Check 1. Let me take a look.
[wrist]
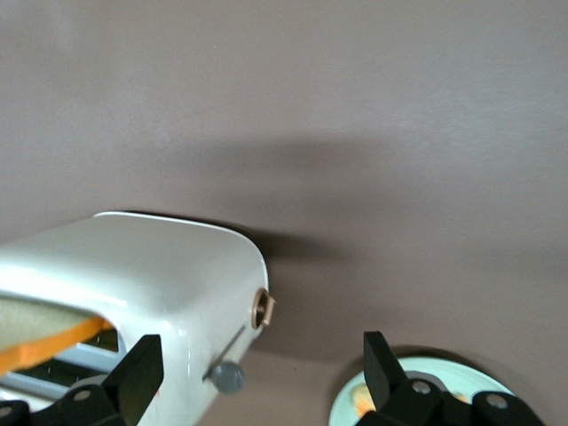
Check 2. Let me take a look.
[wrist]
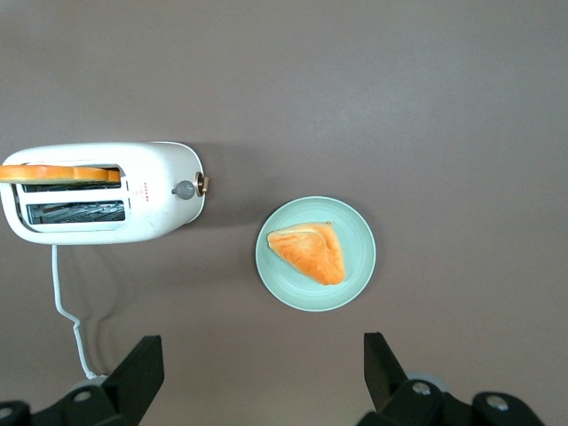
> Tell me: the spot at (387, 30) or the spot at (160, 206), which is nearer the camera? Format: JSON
{"result": "spot at (160, 206)"}
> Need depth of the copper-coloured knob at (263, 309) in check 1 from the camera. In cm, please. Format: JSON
{"result_cm": 33.5}
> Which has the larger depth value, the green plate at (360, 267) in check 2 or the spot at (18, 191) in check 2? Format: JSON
{"result": "green plate at (360, 267) in check 2"}
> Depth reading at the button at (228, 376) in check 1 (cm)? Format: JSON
{"result_cm": 23.4}
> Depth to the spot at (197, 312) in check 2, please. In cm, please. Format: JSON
{"result_cm": 62.0}
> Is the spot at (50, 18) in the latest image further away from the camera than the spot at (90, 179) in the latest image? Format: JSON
{"result": true}
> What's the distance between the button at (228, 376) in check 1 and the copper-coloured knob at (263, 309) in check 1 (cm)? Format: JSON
{"result_cm": 10.4}
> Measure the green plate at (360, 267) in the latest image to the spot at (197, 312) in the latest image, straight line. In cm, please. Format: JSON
{"result_cm": 30.2}
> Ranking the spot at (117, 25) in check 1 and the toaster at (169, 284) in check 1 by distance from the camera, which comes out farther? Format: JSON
{"result": "spot at (117, 25) in check 1"}
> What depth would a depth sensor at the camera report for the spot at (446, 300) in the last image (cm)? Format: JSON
{"result_cm": 59.5}
